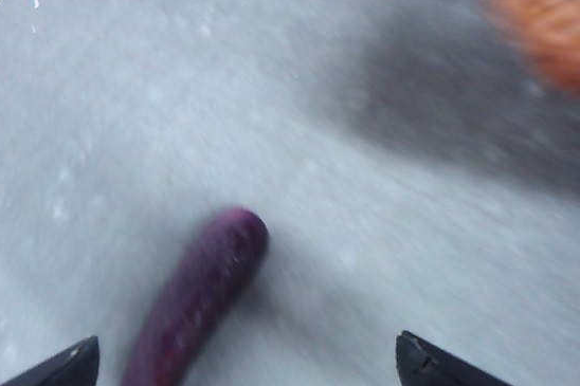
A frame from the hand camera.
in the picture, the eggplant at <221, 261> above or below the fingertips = Above.
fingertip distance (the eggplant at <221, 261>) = 15.1 centimetres.
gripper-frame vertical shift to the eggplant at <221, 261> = Down by 3.2 centimetres.
